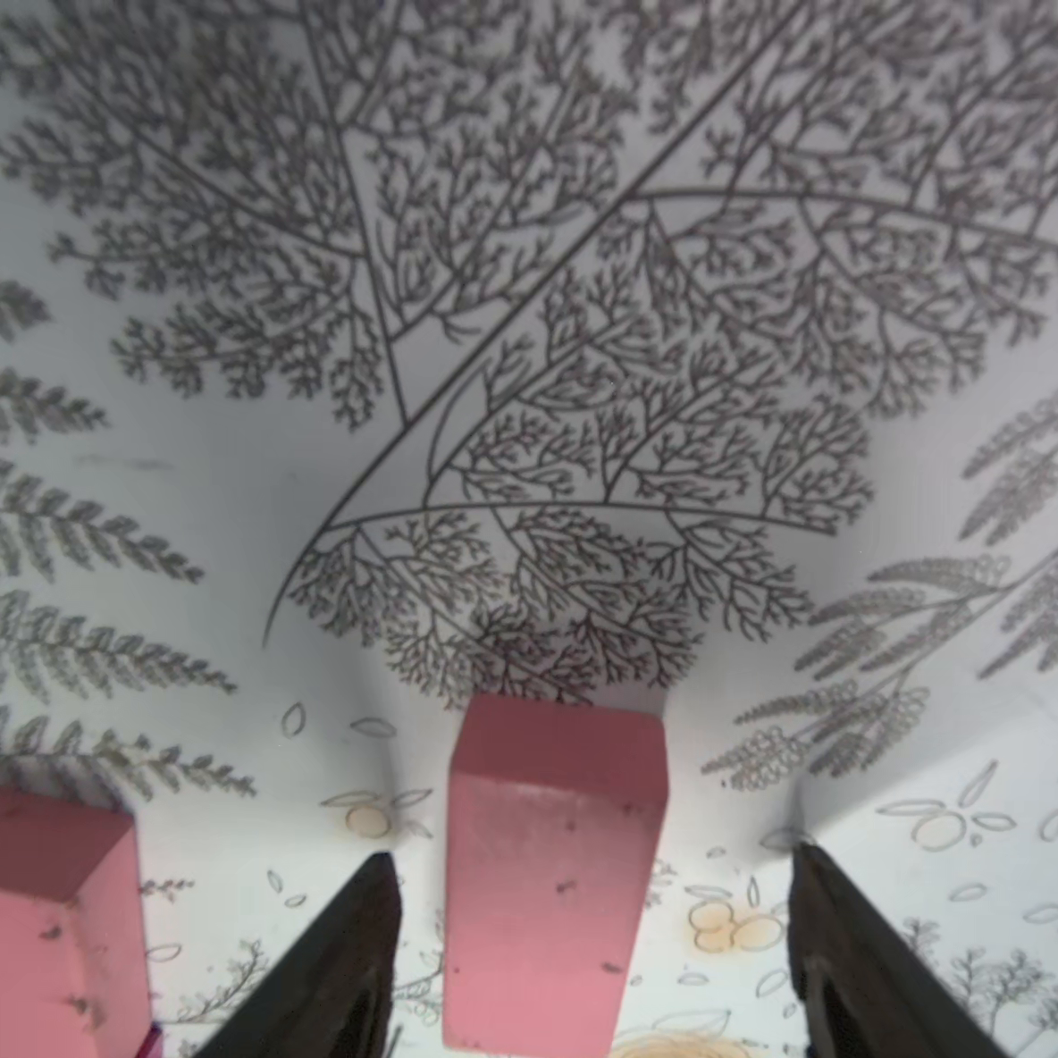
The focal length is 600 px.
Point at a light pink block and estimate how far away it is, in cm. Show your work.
Location: (548, 881)
Endpoints: (445, 869), (646, 891)
Size in pixels = √((646 − 445)² + (891 − 869)²) = 202 px
Physical size ≈ 2.8 cm
Distance = focal length × physical size / size in pixels = 600 × 2.8 / 202 = 8.3 cm
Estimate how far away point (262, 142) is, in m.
0.062
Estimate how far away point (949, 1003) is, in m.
0.065
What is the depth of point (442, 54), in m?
0.059
